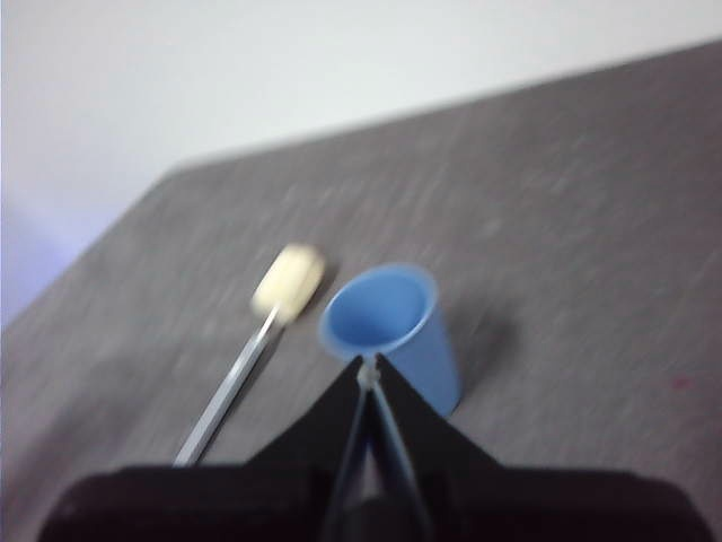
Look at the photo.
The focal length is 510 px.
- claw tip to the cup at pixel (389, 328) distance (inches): 10.9
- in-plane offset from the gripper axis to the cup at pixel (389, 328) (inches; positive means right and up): (0.7, -4.7)
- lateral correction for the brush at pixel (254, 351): left
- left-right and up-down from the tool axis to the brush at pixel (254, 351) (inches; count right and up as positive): (-4.6, -7.7)
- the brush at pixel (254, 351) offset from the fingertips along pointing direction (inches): 13.4
